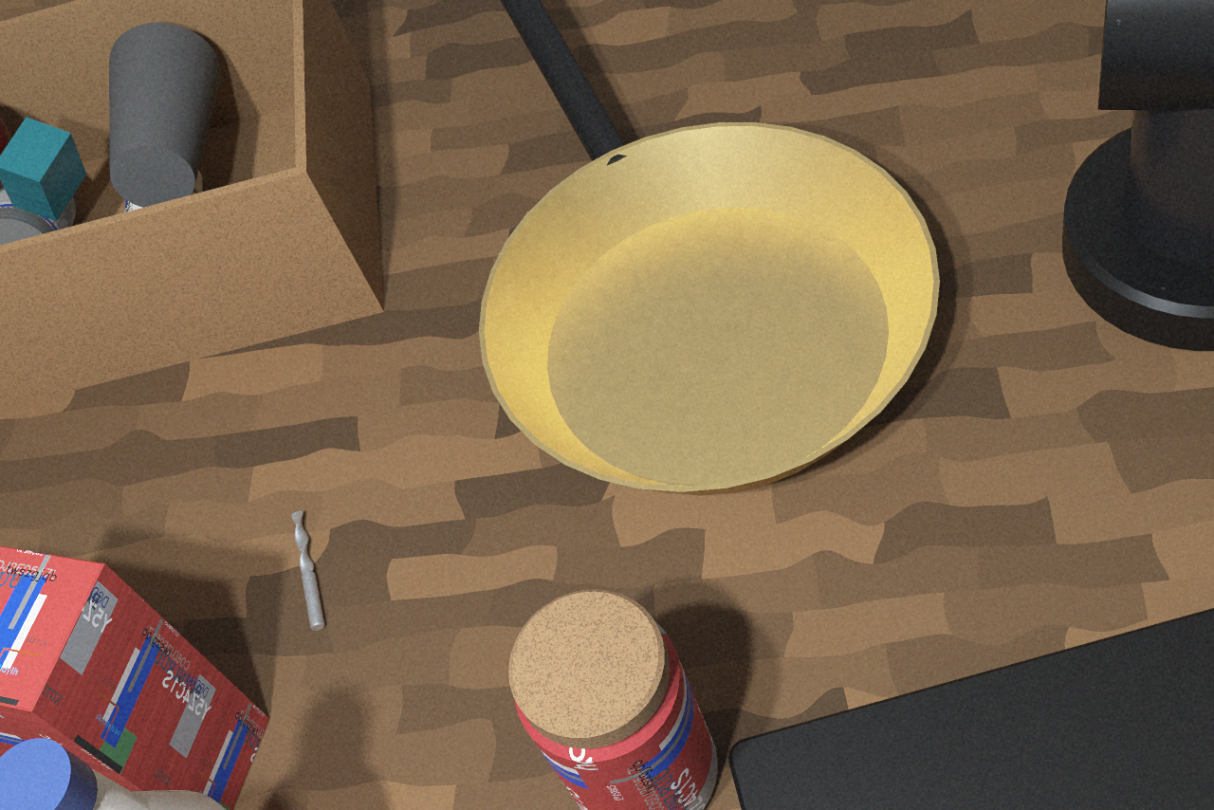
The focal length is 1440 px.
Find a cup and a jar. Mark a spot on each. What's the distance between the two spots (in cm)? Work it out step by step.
Cup: at (159, 111), depth ≈ 83.3 cm
Jar: at (612, 706), depth ≈ 54.1 cm
Difference across the image ≈ 38.4 cm
Depth difference = 83.3 − 54.1 = 29.2 cm
Total distance = √(difference across the image² + depth difference²) = √(38.4² + 29.2²) = 48.2 cm
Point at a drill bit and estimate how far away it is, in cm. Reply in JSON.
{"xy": [308, 575], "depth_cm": 74.6}
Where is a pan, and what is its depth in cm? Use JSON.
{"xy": [703, 297], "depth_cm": 79.7}
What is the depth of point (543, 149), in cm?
89.3
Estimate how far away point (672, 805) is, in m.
0.608
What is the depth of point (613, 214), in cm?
82.6
